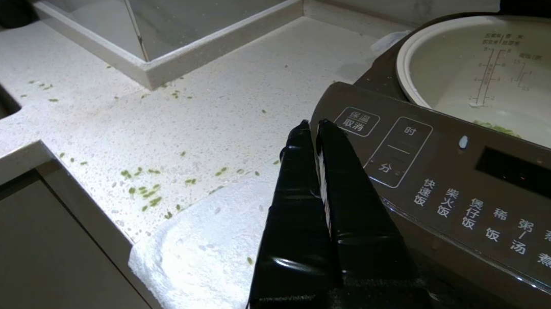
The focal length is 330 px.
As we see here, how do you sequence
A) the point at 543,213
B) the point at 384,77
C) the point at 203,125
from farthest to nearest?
the point at 203,125
the point at 384,77
the point at 543,213

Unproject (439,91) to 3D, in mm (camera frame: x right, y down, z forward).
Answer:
(186, -71, 365)

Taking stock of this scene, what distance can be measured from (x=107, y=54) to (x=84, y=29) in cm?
10.1

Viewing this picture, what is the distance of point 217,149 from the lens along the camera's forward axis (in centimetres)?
46.3

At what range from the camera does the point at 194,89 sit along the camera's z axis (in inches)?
22.70

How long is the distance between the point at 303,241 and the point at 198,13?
1.950ft

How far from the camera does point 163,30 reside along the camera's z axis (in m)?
0.559

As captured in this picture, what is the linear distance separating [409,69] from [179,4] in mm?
434

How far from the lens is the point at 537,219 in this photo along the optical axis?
130mm

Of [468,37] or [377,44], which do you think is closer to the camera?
[468,37]

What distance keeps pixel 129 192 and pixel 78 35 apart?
45.9cm

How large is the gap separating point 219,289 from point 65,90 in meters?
0.480

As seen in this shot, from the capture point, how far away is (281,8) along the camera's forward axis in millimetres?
725

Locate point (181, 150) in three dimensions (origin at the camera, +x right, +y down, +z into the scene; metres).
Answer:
(-0.129, -0.005, 0.468)

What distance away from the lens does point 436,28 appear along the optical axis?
31.7 centimetres

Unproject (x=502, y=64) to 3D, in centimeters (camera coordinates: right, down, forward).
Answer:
(25.3, -10.0, 35.2)

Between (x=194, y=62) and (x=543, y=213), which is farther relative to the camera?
(x=194, y=62)

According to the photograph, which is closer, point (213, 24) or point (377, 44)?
point (377, 44)

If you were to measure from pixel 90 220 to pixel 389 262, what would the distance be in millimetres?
685

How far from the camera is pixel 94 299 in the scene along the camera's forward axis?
2.504 ft

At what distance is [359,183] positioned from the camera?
99 mm

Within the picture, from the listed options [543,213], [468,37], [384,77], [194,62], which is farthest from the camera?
[194,62]

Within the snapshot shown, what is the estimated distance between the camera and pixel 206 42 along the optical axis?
620 millimetres
